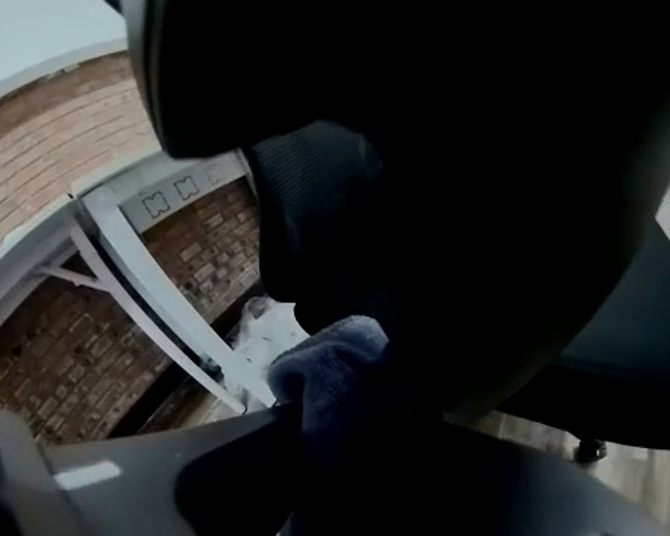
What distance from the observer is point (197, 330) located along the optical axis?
474mm

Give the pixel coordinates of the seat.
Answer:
(651, 350)

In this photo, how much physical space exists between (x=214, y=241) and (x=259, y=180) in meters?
0.98

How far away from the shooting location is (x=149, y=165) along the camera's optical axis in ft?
1.18

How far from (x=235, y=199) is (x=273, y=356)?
80.9 centimetres

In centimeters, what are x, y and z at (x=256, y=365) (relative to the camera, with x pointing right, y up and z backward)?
(-28.8, -35.3, -76.6)

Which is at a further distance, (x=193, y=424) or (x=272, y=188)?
(x=193, y=424)

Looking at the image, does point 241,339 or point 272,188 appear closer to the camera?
point 272,188

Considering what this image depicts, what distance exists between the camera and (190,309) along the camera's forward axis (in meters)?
0.46

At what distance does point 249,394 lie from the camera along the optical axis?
70.0cm

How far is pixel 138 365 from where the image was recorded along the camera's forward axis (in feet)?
2.41

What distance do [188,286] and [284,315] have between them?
18.75 inches

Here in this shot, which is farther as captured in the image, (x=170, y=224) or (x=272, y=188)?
(x=170, y=224)

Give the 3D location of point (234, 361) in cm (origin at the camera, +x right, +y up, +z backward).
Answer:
(-26.8, -24.1, -54.5)

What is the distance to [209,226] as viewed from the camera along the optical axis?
1.02 m

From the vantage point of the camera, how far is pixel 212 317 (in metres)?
1.03

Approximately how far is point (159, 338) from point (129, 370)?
21.02 inches

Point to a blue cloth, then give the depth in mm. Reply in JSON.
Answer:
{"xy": [334, 362], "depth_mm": 96}

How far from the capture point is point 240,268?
45.59 inches
